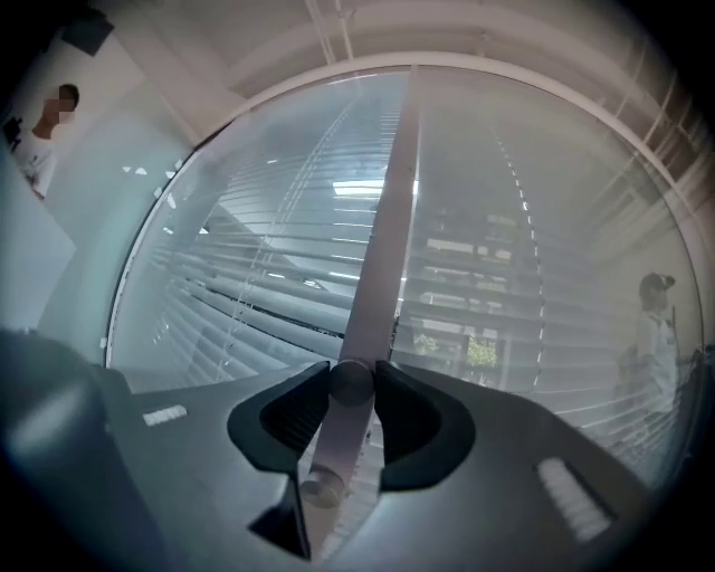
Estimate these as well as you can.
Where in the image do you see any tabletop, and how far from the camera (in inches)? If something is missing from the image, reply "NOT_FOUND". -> NOT_FOUND
